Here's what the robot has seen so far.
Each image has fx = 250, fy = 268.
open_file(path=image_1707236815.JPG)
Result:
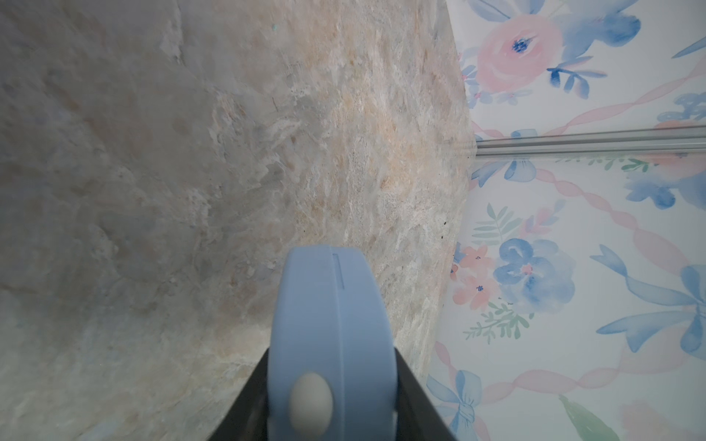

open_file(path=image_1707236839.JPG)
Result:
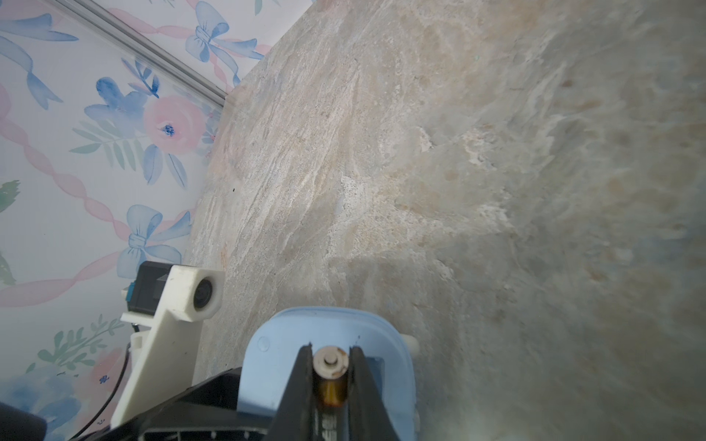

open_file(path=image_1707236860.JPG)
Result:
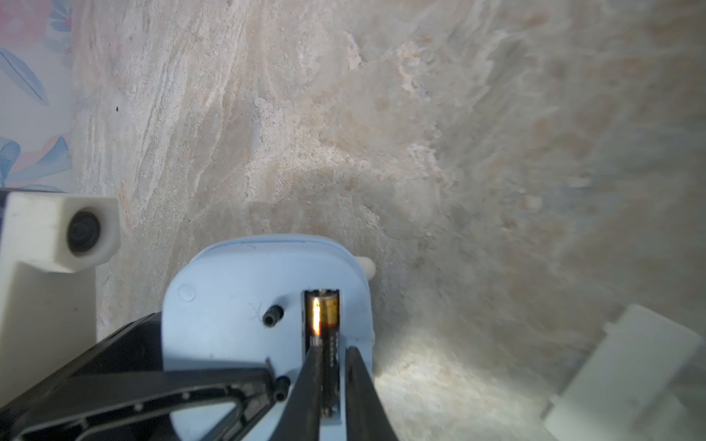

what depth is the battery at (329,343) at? 10.9 centimetres
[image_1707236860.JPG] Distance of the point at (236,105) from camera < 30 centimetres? yes
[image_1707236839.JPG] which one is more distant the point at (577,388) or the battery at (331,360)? the point at (577,388)
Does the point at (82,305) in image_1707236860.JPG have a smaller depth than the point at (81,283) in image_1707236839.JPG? yes
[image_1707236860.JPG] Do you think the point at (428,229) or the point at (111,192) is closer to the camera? the point at (428,229)
